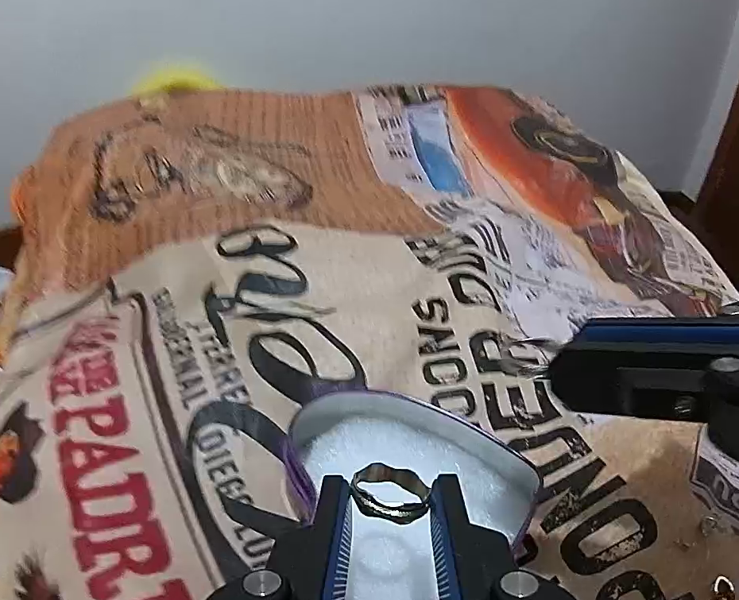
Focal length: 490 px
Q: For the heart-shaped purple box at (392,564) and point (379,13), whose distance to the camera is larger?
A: point (379,13)
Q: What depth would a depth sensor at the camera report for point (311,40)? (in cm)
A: approximately 115.9 centimeters
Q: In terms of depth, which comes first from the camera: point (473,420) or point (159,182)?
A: point (473,420)
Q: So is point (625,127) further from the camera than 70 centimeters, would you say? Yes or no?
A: yes
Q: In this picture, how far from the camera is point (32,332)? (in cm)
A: approximately 30.7 centimeters
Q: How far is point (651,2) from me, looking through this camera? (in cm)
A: approximately 128.6 centimeters
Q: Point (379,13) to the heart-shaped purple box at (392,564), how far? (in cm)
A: approximately 133.3 centimeters
